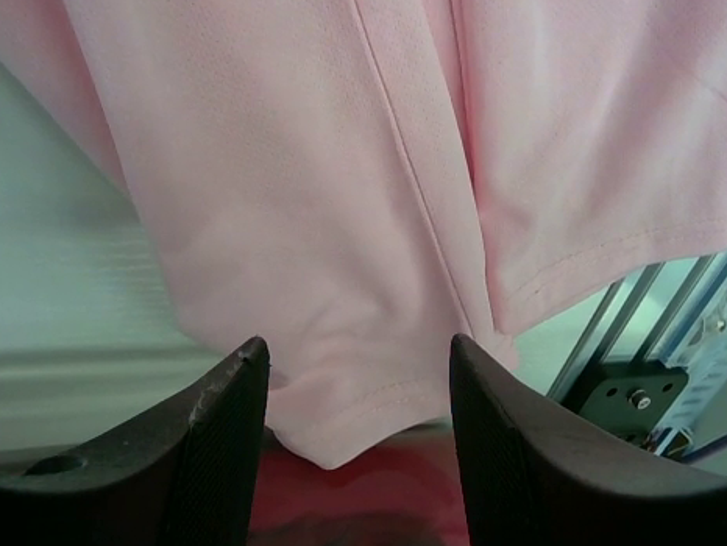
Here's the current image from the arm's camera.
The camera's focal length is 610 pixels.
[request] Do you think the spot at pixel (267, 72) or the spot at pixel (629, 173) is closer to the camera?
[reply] spot at pixel (267, 72)
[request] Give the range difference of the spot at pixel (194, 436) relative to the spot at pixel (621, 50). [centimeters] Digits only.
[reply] -11.2
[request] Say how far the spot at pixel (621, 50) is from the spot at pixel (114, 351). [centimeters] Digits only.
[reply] 19.4
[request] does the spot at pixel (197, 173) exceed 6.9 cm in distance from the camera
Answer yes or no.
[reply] Yes.
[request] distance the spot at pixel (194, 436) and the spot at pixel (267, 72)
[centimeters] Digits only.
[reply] 10.6
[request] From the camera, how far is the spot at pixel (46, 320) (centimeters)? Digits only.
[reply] 18.6
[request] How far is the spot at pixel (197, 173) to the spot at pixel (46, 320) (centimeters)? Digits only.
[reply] 6.8
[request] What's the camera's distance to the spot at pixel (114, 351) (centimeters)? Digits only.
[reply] 20.2
